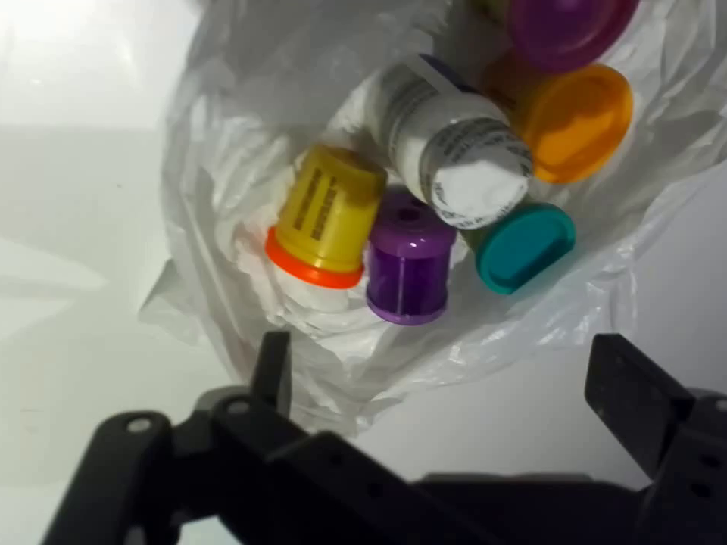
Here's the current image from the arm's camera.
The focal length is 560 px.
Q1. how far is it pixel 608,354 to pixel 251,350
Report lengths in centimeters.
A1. Approx. 18.0 centimeters.

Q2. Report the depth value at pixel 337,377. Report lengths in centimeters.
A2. Approx. 32.7 centimeters.

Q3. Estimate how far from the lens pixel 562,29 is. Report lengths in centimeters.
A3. Approx. 21.4 centimeters.

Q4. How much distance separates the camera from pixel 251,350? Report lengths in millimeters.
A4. Approx. 282 millimeters.

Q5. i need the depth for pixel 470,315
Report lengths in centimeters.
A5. Approx. 30.1 centimeters.

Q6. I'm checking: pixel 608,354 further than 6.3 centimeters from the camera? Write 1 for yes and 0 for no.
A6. 1

